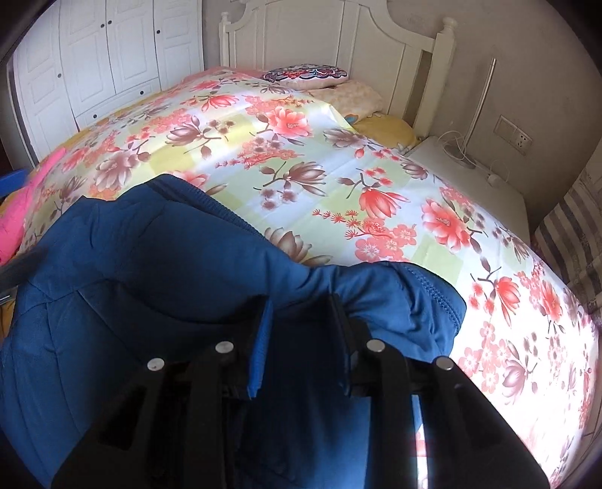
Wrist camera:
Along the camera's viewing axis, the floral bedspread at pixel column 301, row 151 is 12.4 inches out.
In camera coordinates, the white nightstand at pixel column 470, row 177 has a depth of 24.0 inches.
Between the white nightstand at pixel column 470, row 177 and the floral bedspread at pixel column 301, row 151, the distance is 25.9 inches.
